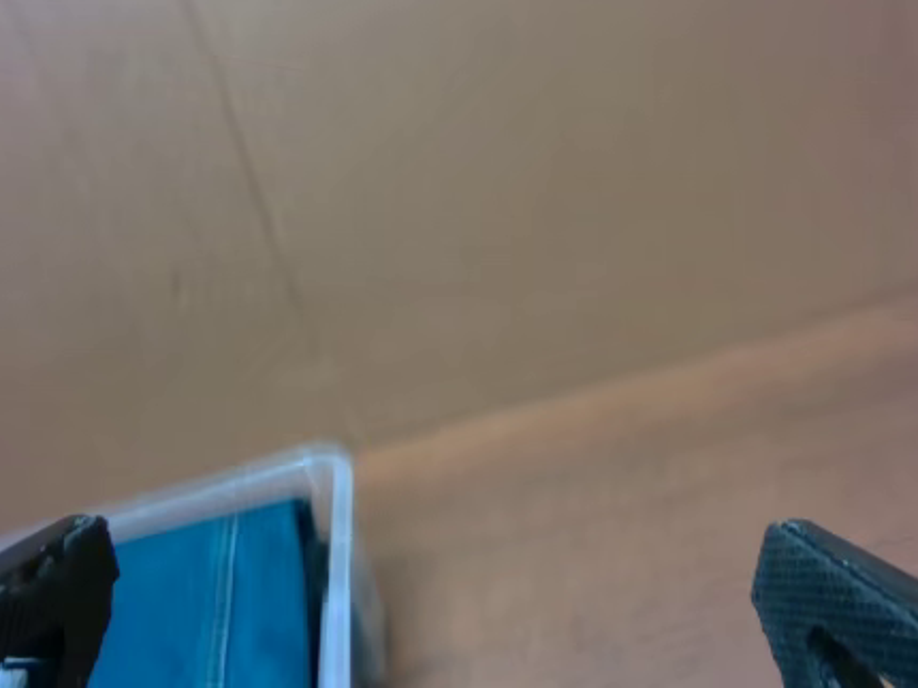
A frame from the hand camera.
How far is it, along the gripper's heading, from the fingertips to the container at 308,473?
about 32 centimetres

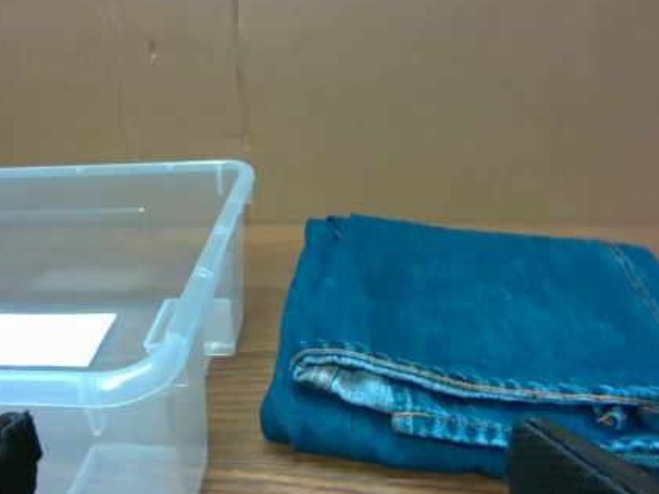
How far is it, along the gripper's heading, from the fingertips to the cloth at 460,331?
about 22 centimetres

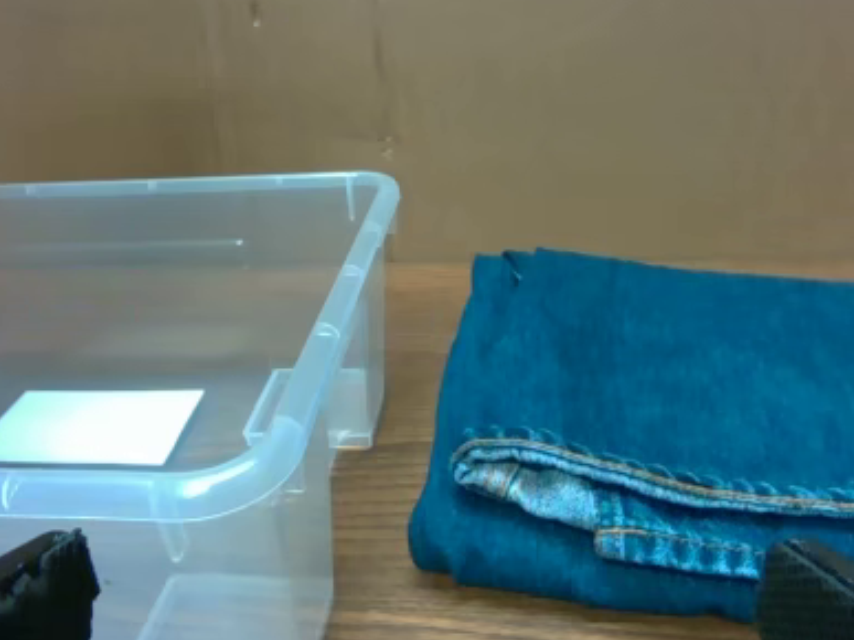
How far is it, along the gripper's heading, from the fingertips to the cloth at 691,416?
about 22 centimetres

